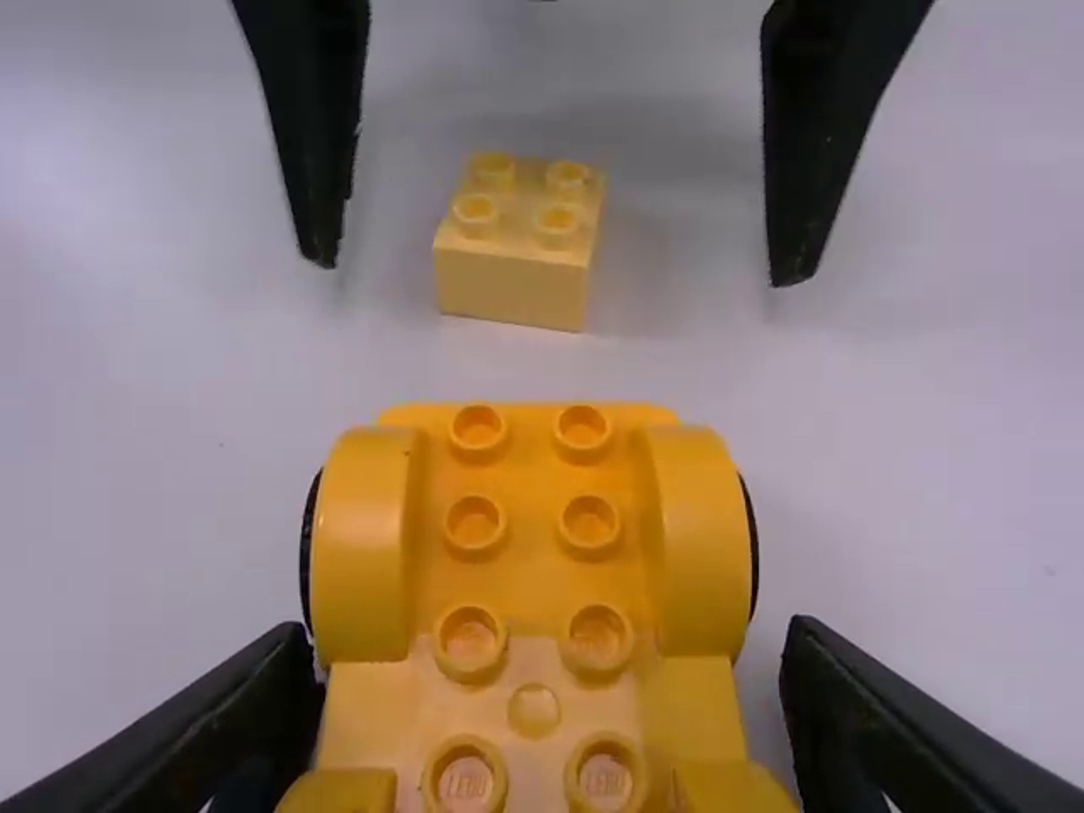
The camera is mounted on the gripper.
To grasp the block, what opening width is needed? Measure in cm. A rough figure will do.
3

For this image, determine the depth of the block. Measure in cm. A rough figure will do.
13

